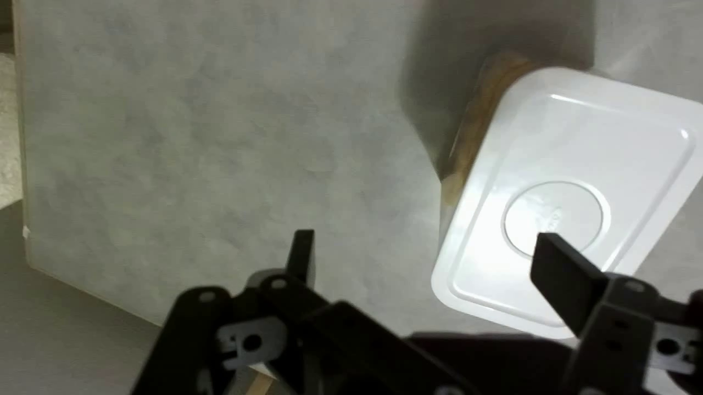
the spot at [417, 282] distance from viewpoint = 477 millimeters
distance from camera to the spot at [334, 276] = 500 millimeters
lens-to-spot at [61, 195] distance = 537 millimeters
